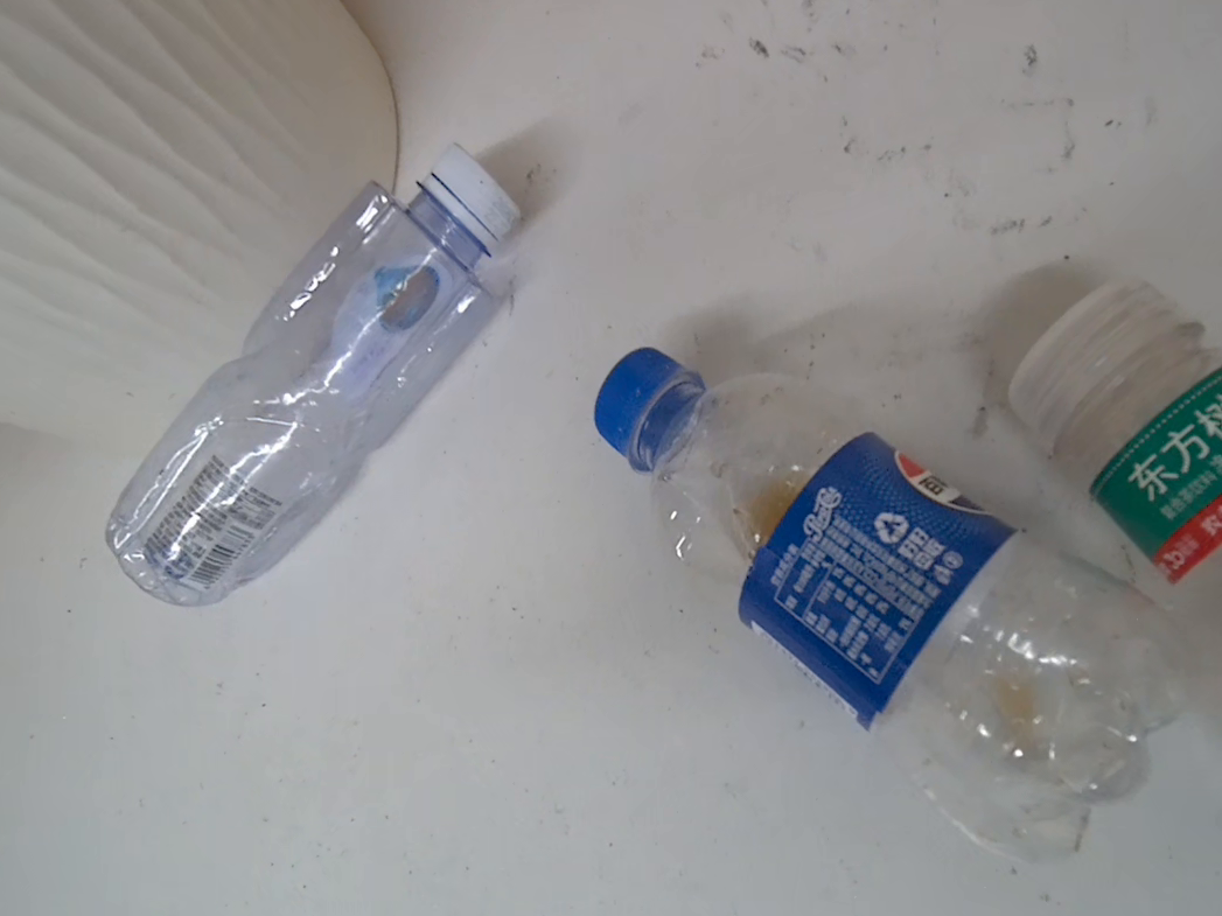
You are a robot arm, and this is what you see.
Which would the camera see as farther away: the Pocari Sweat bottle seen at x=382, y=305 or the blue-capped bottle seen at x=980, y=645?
The Pocari Sweat bottle.
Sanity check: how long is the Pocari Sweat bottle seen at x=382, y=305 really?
179 mm.
